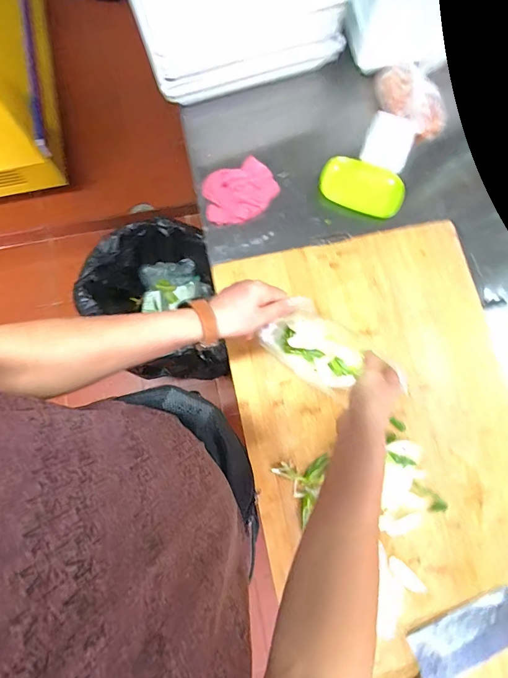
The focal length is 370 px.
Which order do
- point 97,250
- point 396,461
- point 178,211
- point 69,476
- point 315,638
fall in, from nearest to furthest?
point 69,476 < point 315,638 < point 396,461 < point 97,250 < point 178,211

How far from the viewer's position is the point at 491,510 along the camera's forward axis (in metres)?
0.67

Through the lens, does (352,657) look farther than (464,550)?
No

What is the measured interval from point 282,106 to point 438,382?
74.1 centimetres

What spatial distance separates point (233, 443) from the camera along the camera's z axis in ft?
1.86

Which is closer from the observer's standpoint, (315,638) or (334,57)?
(315,638)

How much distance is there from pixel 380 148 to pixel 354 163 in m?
0.07

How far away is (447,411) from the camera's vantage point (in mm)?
707

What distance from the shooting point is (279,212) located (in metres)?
0.78

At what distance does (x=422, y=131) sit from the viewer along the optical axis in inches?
31.94

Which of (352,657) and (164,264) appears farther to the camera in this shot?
(164,264)

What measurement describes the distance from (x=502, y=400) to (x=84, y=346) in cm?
73.8

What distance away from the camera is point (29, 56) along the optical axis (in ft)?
4.34

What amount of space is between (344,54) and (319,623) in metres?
1.03

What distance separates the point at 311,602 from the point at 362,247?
629mm

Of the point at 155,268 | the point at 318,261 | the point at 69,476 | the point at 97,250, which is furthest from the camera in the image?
the point at 155,268

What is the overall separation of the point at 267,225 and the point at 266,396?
0.36m

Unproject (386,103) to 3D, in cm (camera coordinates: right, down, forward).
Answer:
(30.5, -54.0, 84.7)

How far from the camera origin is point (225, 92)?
843 millimetres

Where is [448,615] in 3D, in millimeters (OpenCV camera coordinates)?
(332, 471, 629)

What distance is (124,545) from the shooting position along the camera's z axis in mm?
273

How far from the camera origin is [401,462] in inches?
26.32

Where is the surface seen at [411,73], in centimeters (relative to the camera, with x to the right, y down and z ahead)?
(35.1, -59.4, 82.5)
